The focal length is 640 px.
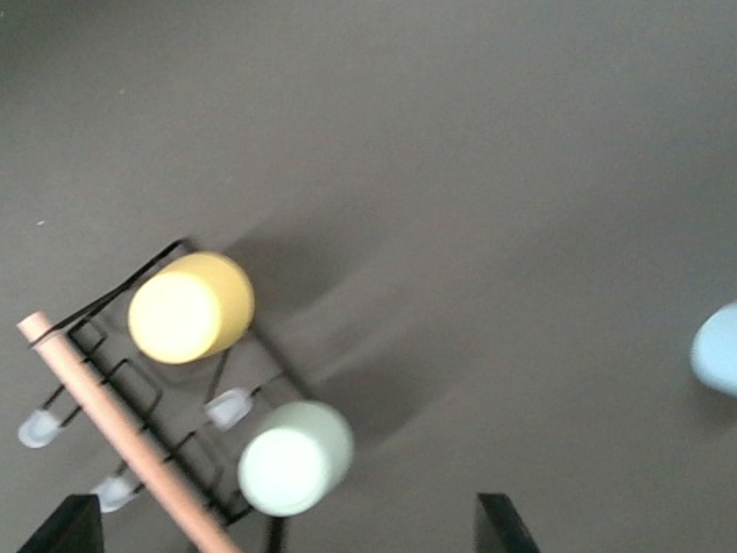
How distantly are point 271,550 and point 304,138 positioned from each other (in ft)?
1.056

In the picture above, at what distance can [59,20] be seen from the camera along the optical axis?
49.0 centimetres

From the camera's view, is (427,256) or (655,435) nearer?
(427,256)

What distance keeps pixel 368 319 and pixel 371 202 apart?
0.100 m

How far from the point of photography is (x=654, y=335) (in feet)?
1.892

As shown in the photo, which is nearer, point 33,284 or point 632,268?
point 33,284

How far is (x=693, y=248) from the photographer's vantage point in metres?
0.568

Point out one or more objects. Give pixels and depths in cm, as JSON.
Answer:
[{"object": "holder", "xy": [112, 324], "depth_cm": 53.1}]

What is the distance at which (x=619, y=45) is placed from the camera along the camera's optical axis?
535 mm

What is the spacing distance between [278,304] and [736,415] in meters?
0.426

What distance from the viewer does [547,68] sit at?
0.532 m

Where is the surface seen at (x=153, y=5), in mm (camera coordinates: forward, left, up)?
(496, 171, 215)

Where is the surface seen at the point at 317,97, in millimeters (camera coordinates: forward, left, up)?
(518, 42, 145)

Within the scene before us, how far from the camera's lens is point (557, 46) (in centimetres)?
53.0

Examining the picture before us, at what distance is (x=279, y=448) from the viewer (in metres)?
0.401

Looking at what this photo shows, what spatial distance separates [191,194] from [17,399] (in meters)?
0.240

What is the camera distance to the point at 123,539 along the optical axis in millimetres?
560
